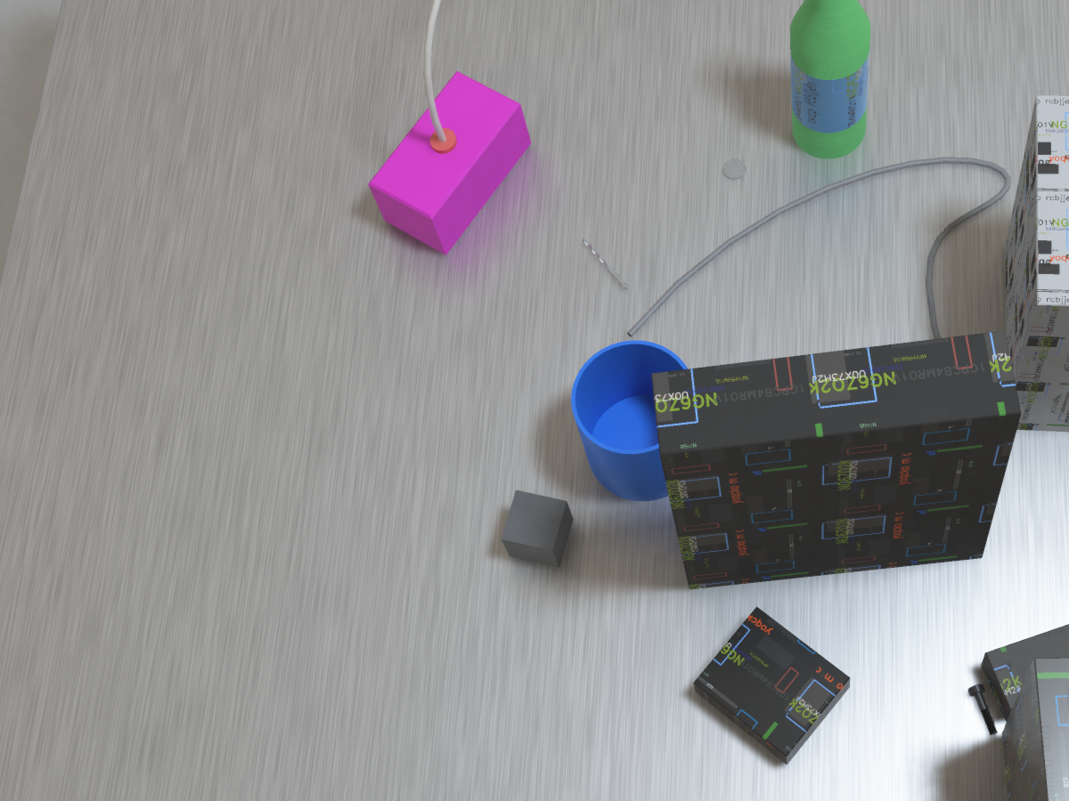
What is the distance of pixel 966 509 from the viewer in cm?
118.7

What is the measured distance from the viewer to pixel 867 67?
134.9cm

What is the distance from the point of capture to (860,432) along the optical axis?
3.444 ft

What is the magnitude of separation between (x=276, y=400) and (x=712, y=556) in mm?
396

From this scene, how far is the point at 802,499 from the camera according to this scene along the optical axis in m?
1.149

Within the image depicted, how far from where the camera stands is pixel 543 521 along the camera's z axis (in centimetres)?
130.5

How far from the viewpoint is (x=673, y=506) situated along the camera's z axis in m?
1.145

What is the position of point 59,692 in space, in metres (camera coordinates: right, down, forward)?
(-0.365, 0.225, 1.350)

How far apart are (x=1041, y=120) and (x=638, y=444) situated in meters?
0.385

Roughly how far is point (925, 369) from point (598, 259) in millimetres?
427

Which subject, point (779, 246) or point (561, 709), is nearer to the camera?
point (561, 709)

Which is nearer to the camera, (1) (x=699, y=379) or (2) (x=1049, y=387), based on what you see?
(1) (x=699, y=379)

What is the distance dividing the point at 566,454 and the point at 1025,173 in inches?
15.79

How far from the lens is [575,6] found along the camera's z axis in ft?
5.035

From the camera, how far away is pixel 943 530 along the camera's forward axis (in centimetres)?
122.4

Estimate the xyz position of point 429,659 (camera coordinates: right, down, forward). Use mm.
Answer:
(-78, 195, 1317)

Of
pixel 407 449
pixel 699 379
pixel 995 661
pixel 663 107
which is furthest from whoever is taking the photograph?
pixel 663 107
